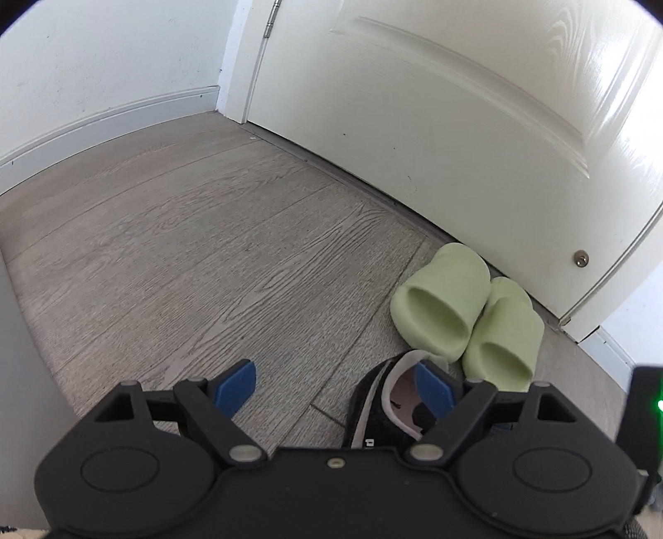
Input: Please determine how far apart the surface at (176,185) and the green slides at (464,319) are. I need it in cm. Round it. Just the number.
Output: 46
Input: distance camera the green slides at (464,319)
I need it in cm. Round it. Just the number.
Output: 35
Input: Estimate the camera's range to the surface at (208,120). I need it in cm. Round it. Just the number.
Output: 61
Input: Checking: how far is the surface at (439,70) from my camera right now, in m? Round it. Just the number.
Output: 0.40
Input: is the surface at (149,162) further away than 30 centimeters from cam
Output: Yes
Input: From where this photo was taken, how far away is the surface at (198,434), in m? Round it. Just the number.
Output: 0.07
